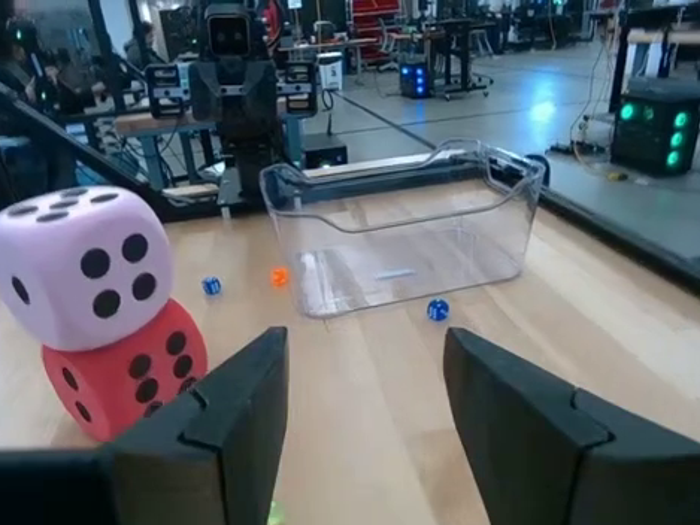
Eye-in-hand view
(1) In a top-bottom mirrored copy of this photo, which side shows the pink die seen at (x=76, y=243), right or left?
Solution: Left
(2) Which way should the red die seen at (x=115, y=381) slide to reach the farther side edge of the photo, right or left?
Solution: Right
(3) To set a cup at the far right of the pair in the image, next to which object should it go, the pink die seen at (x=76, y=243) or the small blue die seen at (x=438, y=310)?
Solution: The small blue die
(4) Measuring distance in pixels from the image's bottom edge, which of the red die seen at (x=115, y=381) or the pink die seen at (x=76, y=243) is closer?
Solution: The red die
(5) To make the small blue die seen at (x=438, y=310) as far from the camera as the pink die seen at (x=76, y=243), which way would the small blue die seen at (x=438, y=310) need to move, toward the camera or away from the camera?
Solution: Toward the camera
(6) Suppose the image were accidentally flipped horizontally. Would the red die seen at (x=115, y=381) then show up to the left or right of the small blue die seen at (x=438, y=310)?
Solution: Right
